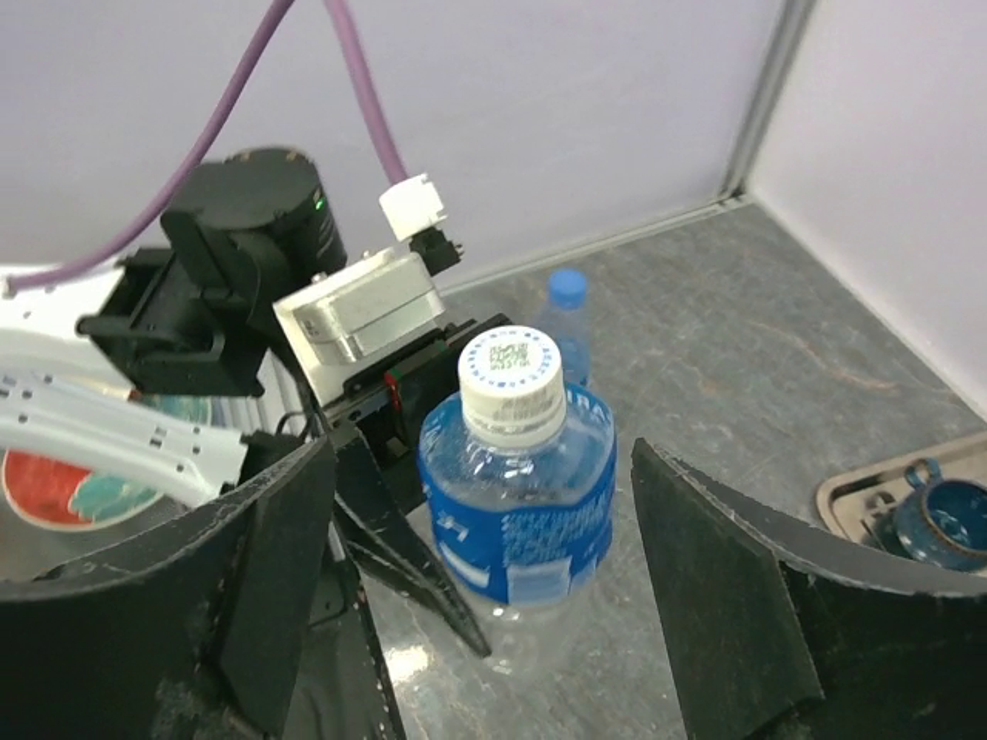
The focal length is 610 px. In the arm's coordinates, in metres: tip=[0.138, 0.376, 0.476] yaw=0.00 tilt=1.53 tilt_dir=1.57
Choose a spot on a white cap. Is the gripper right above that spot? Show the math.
White cap: at (512, 389)
Going straight down, the gripper lands at: (487, 533)
Error right in the picture: about 0.008 m
Error up in the picture: about 0.022 m
Picture right, in the arm's axes = (cos(yaw), sin(yaw)) = (cos(0.00), sin(0.00)) = (1.000, 0.000)
Picture up, in the arm's axes = (-sin(yaw), cos(yaw)) = (0.000, 1.000)
Move = error right * picture right + error up * picture up = 0.008 * (1.000, 0.000) + 0.022 * (0.000, 1.000) = (0.008, 0.022) m
Target = tip + move = (0.138, 0.376) + (0.008, 0.022) = (0.146, 0.398) m
Distance to move = sqrt(0.008^2 + 0.022^2) = 0.023 m
Lined up (within 0.02 m)? 0.023 >= 0.02, so no
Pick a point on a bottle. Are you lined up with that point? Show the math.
Bottle: at (518, 447)
Going straight down, the gripper lands at: (487, 533)
Error right in the picture: about 0.010 m
Error up in the picture: about 0.017 m
Picture right, in the arm's axes = (cos(yaw), sin(yaw)) = (cos(0.00), sin(0.00)) = (1.000, 0.000)
Picture up, in the arm's axes = (-sin(yaw), cos(yaw)) = (0.000, 1.000)
Move = error right * picture right + error up * picture up = 0.010 * (1.000, 0.000) + 0.017 * (0.000, 1.000) = (0.010, 0.017) m
Target = tip + move = (0.138, 0.376) + (0.010, 0.017) = (0.148, 0.393) m
Distance to move = sqrt(0.010^2 + 0.017^2) = 0.01972 m
Lined up (within 0.02 m)? 0.01972 < 0.02, so yes
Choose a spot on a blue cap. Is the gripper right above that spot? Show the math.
Blue cap: at (566, 284)
Going straight down, the gripper lands at: (487, 533)
Error right in the picture: about 0.064 m
Error up in the picture: about 0.297 m
Picture right, in the arm's axes = (cos(yaw), sin(yaw)) = (cos(0.00), sin(0.00)) = (1.000, 0.000)
Picture up, in the arm's axes = (-sin(yaw), cos(yaw)) = (0.000, 1.000)
Move = error right * picture right + error up * picture up = 0.064 * (1.000, 0.000) + 0.297 * (0.000, 1.000) = (0.064, 0.297) m
Target = tip + move = (0.138, 0.376) + (0.064, 0.297) = (0.202, 0.673) m
Distance to move = sqrt(0.064^2 + 0.297^2) = 0.304 m
Lined up (within 0.02 m)? 0.304 >= 0.02, so no
